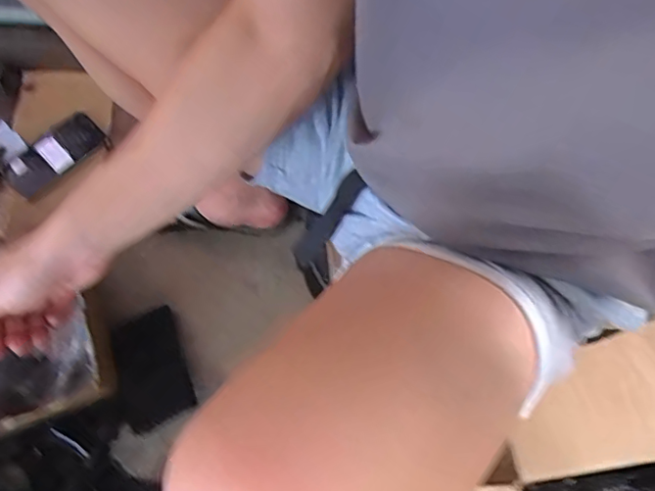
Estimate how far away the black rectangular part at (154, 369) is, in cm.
69.0
